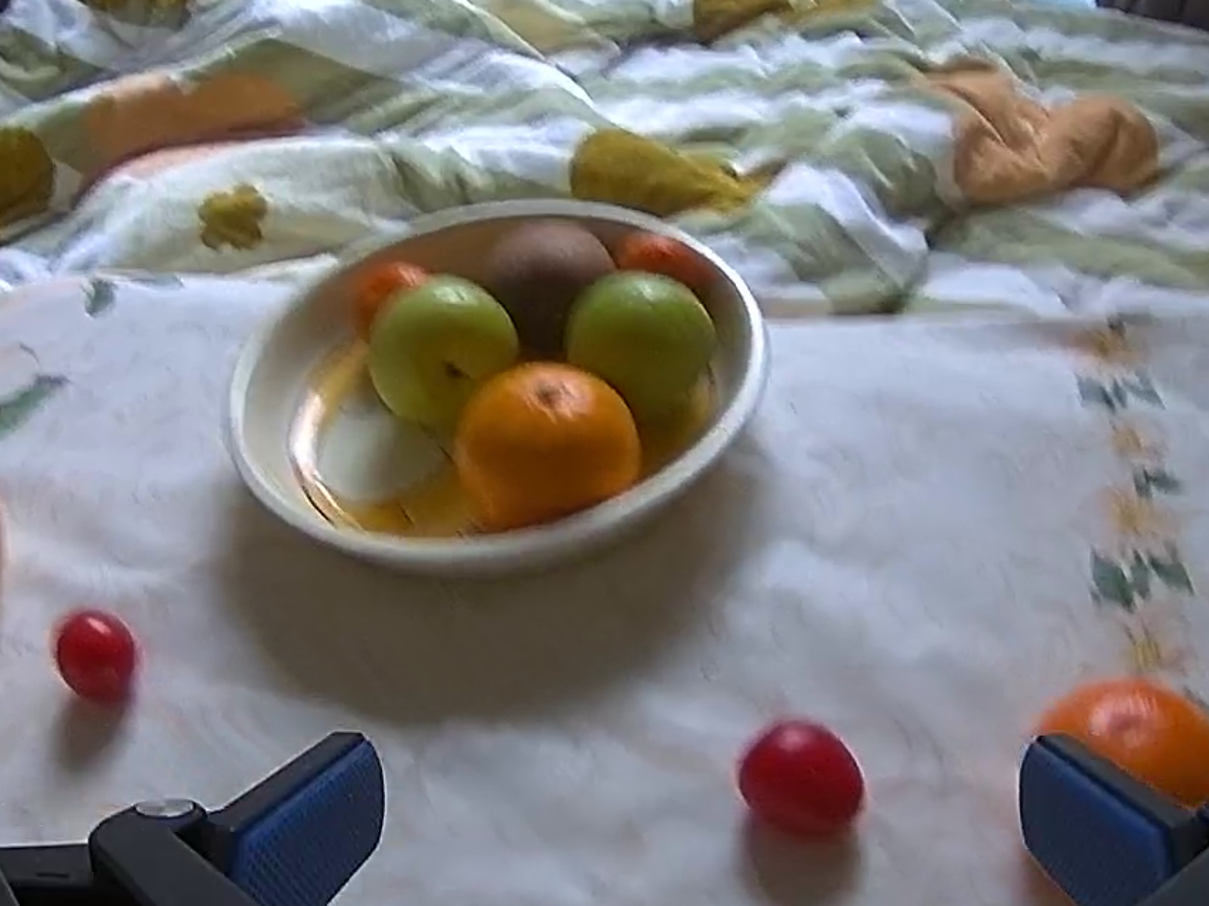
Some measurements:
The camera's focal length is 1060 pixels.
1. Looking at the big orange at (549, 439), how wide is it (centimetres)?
5.6 centimetres
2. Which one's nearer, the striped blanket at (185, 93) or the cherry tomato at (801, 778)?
the cherry tomato
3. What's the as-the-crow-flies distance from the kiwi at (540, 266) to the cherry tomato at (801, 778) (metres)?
0.219 metres
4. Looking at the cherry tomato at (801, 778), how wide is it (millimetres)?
33 millimetres
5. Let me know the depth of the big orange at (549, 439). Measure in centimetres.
31.3 centimetres
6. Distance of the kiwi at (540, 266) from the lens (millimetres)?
389 millimetres
